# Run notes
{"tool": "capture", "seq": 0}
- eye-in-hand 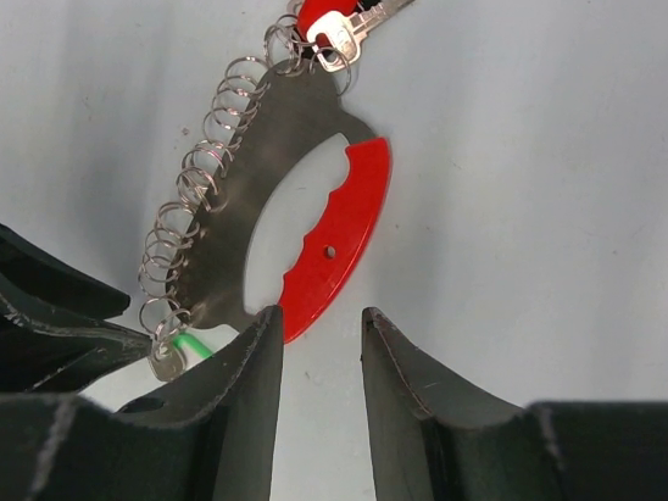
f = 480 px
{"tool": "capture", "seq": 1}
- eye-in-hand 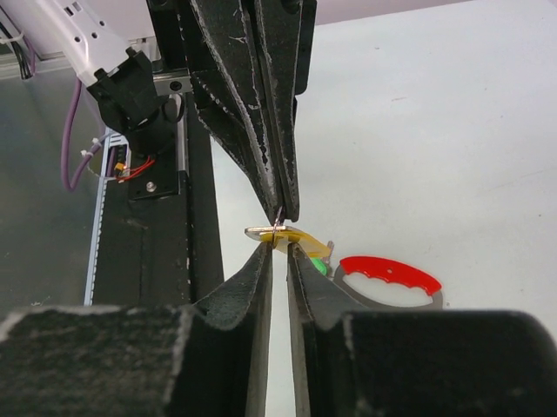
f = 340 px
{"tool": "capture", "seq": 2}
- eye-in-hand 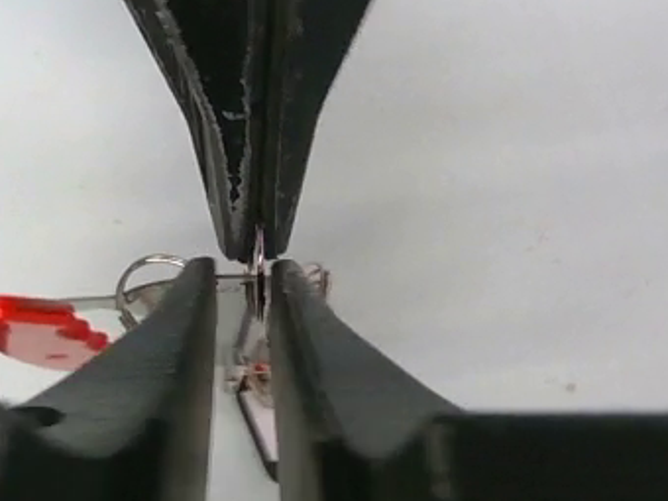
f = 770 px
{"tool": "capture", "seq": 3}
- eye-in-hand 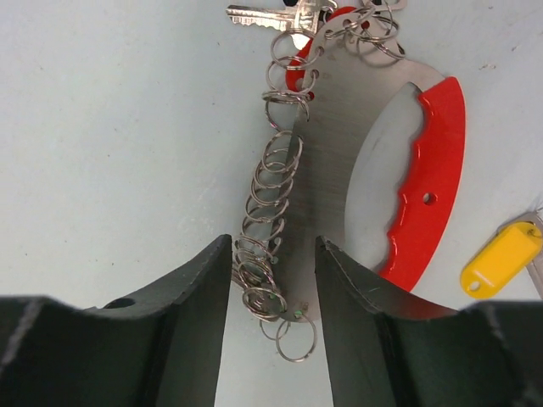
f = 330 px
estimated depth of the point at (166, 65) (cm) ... 16
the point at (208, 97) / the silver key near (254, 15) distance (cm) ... 5
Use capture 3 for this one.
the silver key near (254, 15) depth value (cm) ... 16
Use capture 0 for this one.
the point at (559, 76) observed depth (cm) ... 21
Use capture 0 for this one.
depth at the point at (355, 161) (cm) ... 23
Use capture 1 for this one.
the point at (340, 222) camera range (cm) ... 44
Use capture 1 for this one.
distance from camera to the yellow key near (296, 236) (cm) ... 14
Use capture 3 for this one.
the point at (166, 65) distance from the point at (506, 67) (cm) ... 17
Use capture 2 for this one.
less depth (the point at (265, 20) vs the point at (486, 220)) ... point at (265, 20)
